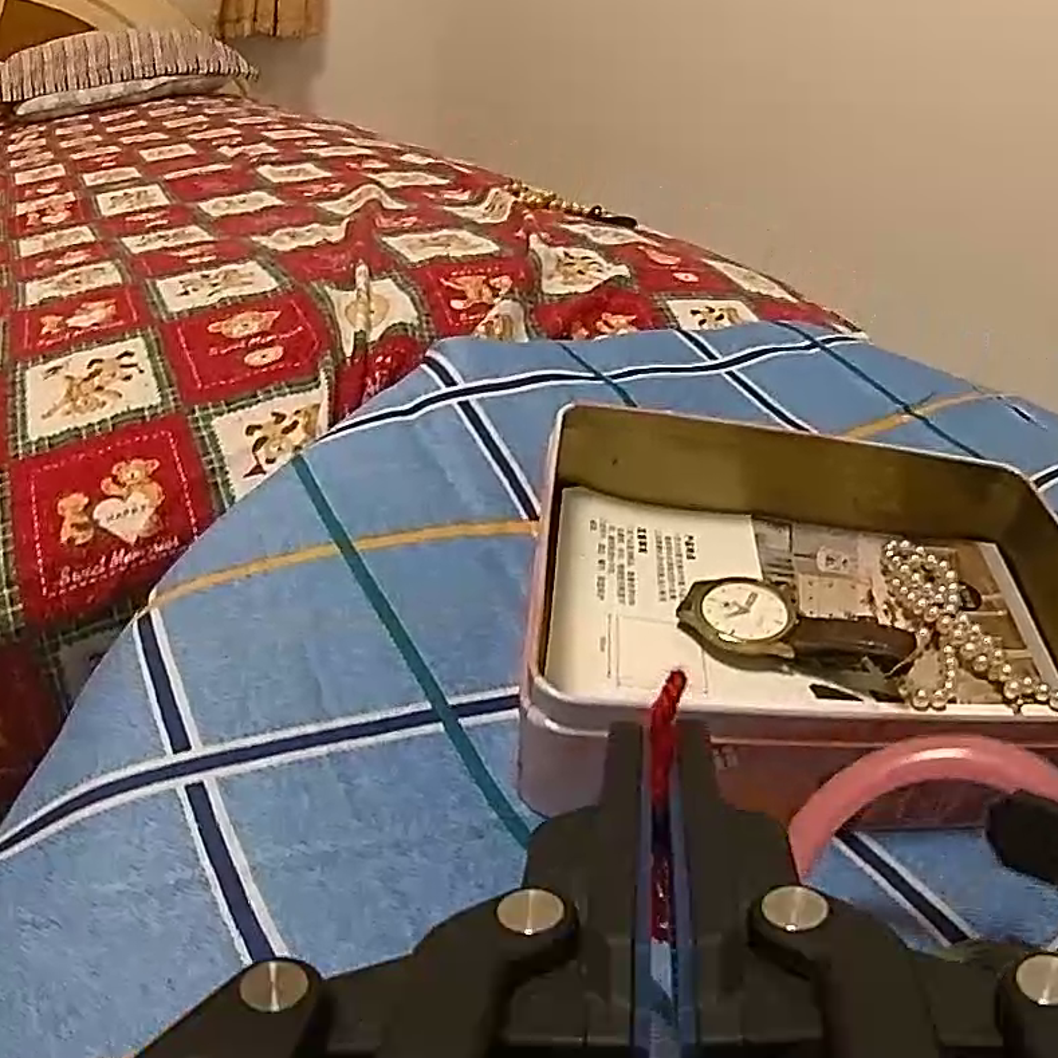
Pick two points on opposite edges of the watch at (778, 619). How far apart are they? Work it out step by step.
Physical size ≈ 7.4 cm
Endpoints: (677, 614), (897, 627)
Apparent size = sqrt((897 - 677)^2 + (627 - 614)^2) = 220 px
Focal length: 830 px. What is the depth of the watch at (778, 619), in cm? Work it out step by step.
Depth = focal length * physical size / apparent size = 830 * 7.4 / 220 = 27.9 cm
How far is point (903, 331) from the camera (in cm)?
146.0
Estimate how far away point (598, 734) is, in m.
0.194
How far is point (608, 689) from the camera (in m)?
0.252
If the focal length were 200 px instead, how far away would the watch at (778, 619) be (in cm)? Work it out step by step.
Depth = focal length * physical size / apparent size = 200 * 7.4 / 220 = 6.7 cm
